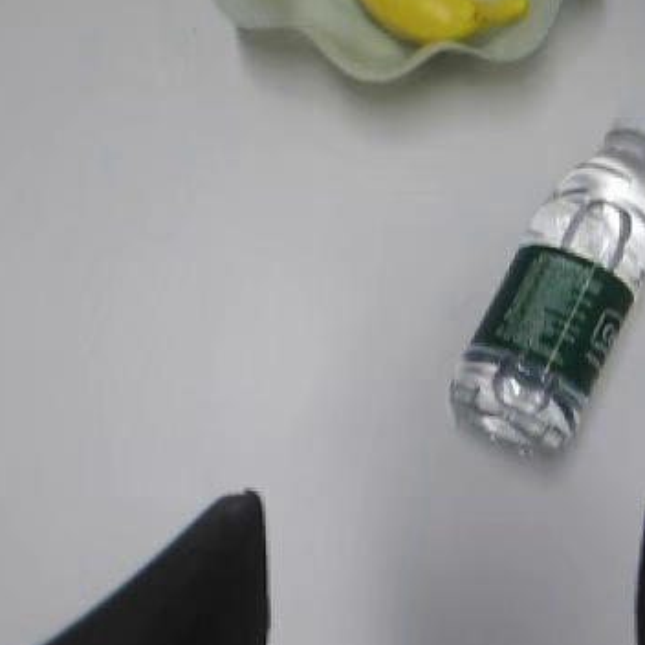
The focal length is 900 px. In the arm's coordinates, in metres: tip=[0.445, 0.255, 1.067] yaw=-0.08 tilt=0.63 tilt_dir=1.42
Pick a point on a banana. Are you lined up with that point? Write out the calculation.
Banana: pixel (413, 2)
Where the gripper would land if lowered vertically: (405, 562)
Offset right in the picture ≈ -0.001 m
Offset up in the picture ≈ 0.265 m
Picture right, in the arm's axes = (cos(yaw), sin(yaw)) = (cos(-0.08), sin(-0.08)) = (0.997, -0.080)
Picture up, in the arm's axes = (-sin(yaw), cos(yaw)) = (0.080, 0.997)
Move = offset right * picture right + offset up * picture up = -0.001 * (0.997, -0.080) + 0.265 * (0.080, 0.997) = (0.020, 0.264) m
New position = tip + move = (0.445, 0.255) + (0.020, 0.264) = (0.465, 0.519) m
Distance to move = sqrt(0.020^2 + 0.264^2) = 0.265 m
Lined up (within 0.02 m)? 0.265 >= 0.02, so no
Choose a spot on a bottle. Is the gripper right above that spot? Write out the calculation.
Bottle: pixel (534, 358)
Where the gripper would land if lowered vertically: (405, 562)
Offset right in the picture ≈ 0.052 m
Offset up in the picture ≈ 0.083 m
Picture right, in the arm's axes = (cos(yaw), sin(yaw)) = (cos(-0.08), sin(-0.08)) = (0.997, -0.080)
Picture up, in the arm's axes = (-sin(yaw), cos(yaw)) = (0.080, 0.997)
Move = offset right * picture right + offset up * picture up = 0.052 * (0.997, -0.080) + 0.083 * (0.080, 0.997) = (0.058, 0.079) m
New position = tip + move = (0.445, 0.255) + (0.058, 0.079) = (0.503, 0.334) m
Distance to move = sqrt(0.058^2 + 0.079^2) = 0.098 m
Lined up (within 0.02 m)? 0.098 >= 0.02, so no
